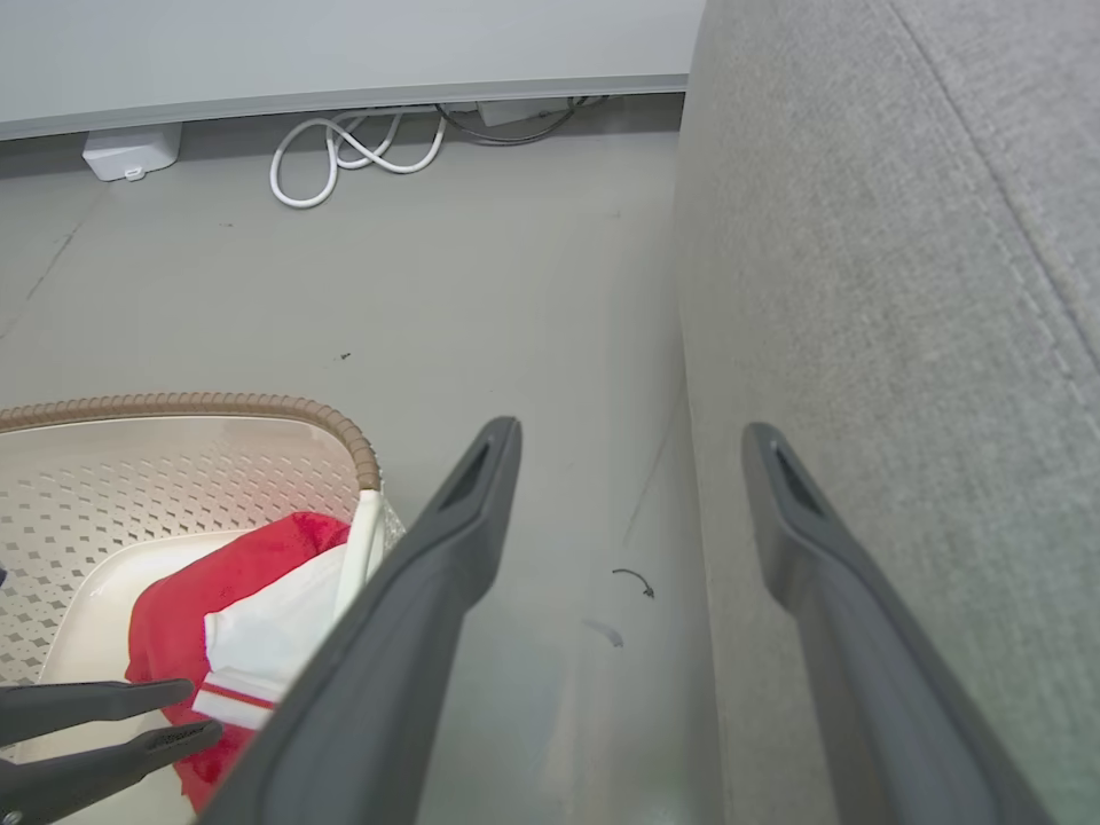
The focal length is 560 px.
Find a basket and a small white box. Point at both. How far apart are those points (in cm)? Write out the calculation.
Basket: at (136, 403), depth ≈ 28.5 cm
Small white box: at (132, 151), depth ≈ 62.4 cm
Offset across the image ≈ 43.7 cm
Depth offset = 62.4 - 28.5 = 33.9 cm
Distance = √(offset across the image² + depth offset²) = √(43.7² + 33.9²) = 55.3 cm
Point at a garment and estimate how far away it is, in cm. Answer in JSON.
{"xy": [205, 609], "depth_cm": 33.0}
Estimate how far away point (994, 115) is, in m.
0.12
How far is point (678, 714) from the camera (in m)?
0.36
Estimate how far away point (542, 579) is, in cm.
40.1
